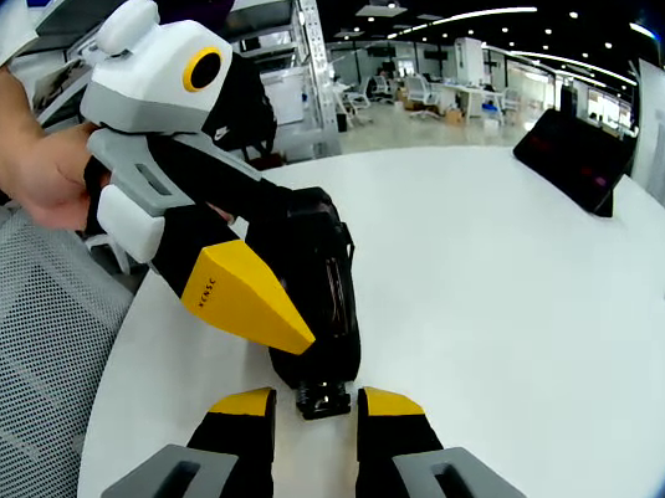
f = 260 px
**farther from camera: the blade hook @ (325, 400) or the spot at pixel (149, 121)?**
I'd go with the blade hook @ (325, 400).

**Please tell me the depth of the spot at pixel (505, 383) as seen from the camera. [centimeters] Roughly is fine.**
Somewhere near 12 cm.

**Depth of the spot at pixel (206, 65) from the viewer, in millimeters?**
Roughly 94 mm.

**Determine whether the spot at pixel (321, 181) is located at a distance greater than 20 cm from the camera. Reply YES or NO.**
YES

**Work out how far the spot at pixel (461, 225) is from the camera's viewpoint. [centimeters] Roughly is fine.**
The spot at pixel (461, 225) sits about 24 cm away.

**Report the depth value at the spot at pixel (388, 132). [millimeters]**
About 3215 mm from the camera.

